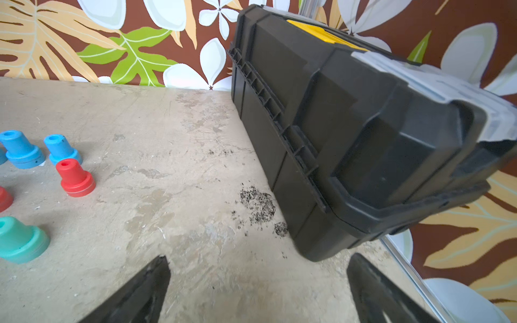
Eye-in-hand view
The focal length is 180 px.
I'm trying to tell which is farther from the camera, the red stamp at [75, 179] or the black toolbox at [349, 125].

the red stamp

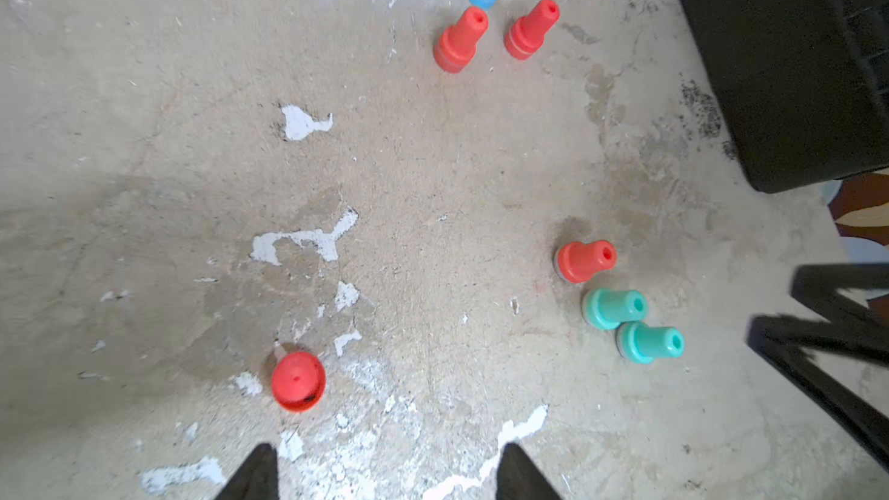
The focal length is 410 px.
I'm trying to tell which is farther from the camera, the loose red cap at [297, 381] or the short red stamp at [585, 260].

the short red stamp

